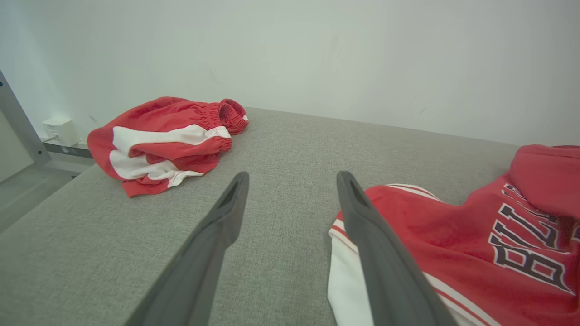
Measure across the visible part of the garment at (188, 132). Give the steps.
Actual span ~ 22.8 cm
Endpoints: (102, 169), (244, 109)
Apparent span = sqrt((244 - 102)**2 + (169 - 109)**2) = 154 px
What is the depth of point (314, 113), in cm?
62.3
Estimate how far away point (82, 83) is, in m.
0.646
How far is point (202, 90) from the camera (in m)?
0.622
